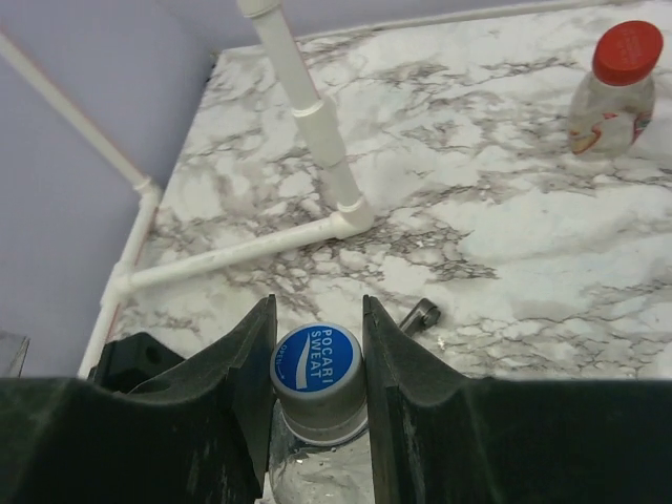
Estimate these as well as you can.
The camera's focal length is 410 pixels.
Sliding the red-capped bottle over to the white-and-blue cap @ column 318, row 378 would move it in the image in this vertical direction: down.
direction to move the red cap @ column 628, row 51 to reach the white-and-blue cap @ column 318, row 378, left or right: left
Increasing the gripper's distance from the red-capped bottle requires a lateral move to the left.
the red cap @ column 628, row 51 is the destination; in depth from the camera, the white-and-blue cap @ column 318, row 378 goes farther
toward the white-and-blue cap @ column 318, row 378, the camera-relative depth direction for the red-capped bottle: closer
